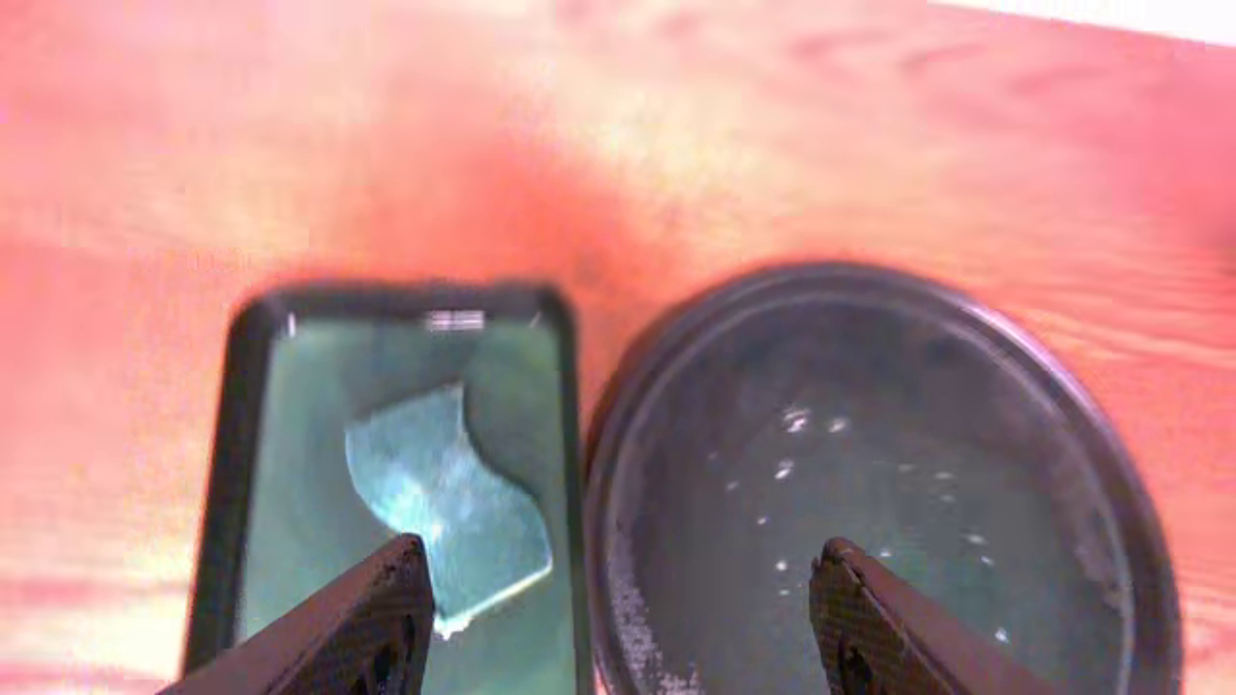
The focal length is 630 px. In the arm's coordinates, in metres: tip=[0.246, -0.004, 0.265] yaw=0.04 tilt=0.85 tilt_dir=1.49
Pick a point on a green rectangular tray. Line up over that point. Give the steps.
Green rectangular tray: at (311, 425)
Going straight down, the gripper lands at: (548, 591)
Offset right in the picture: about -0.140 m
Offset up in the picture: about 0.088 m
Picture right, in the arm's axes = (cos(yaw), sin(yaw)) = (cos(0.04), sin(0.04)) = (0.999, 0.040)
Picture up, in the arm's axes = (-sin(yaw), cos(yaw)) = (-0.040, 0.999)
Move = offset right * picture right + offset up * picture up = -0.140 * (0.999, 0.040) + 0.088 * (-0.040, 0.999) = (-0.143, 0.082) m
New position = tip + move = (0.246, -0.004) + (-0.143, 0.082) = (0.103, 0.078) m
Length of the move = sqrt((-0.143)^2 + 0.082^2) = 0.165 m
Already lined up (within 0.02 m)? 0.165 >= 0.02, so no
